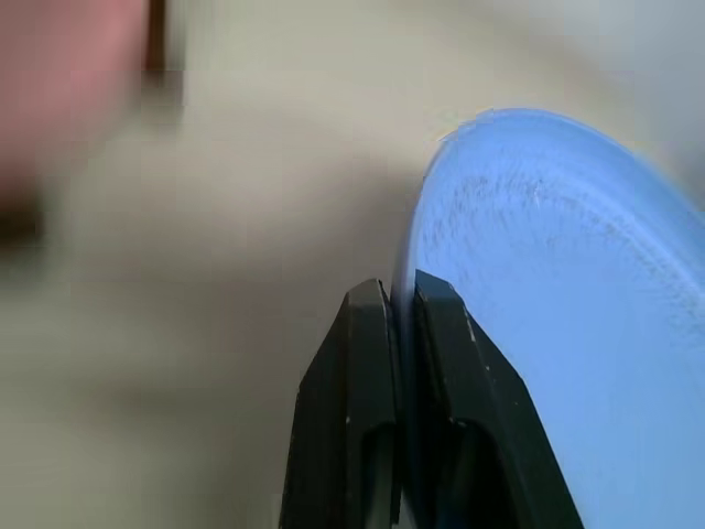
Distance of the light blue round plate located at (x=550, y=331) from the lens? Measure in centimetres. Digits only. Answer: 14.1
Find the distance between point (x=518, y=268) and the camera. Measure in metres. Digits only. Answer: 0.145
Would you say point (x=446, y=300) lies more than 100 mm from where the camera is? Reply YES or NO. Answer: NO
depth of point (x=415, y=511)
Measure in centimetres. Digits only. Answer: 6.8
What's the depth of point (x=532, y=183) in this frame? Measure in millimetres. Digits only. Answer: 167
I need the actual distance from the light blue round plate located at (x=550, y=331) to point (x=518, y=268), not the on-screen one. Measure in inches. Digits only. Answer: 0.9
